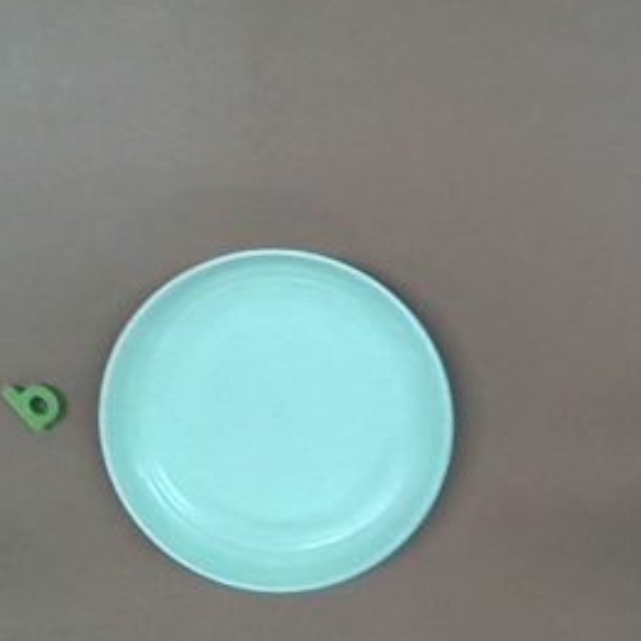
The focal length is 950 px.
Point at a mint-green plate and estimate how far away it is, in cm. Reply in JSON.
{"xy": [278, 423], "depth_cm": 55.7}
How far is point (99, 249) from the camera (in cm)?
54.7
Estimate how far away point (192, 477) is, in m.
0.562
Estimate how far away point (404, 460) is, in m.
0.554
